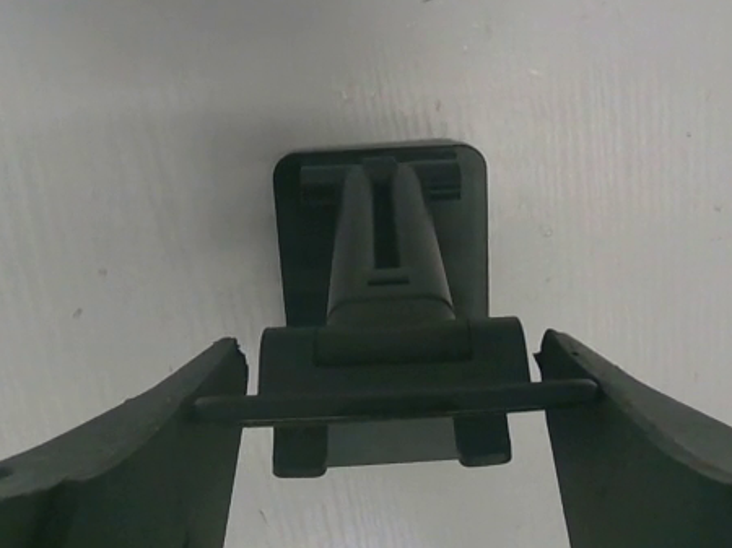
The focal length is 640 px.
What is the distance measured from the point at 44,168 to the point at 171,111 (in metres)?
0.04

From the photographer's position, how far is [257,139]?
21.2cm

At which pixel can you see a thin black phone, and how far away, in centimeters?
[397,400], 10.7 centimeters

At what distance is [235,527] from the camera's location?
244 millimetres

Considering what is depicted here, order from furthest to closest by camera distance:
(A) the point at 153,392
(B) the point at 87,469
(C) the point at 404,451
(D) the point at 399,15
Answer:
(D) the point at 399,15 → (C) the point at 404,451 → (A) the point at 153,392 → (B) the point at 87,469

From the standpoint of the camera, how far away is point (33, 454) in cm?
8.4

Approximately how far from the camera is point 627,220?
0.23m

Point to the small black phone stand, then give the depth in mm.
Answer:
(386,202), 182 mm

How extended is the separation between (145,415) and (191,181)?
12.7cm

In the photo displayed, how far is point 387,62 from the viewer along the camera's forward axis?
210mm

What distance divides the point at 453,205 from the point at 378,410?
12.0 cm

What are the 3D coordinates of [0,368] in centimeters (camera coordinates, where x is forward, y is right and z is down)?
(22.0, -12.3, 3.2)

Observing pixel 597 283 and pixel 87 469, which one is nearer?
pixel 87 469

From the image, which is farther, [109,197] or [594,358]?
[109,197]

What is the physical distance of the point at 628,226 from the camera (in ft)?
0.76

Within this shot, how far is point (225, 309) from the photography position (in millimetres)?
224

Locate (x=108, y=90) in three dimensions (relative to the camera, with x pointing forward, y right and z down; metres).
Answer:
(0.203, -0.081, -0.058)

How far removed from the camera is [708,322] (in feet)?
0.80

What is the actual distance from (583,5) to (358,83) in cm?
8.2
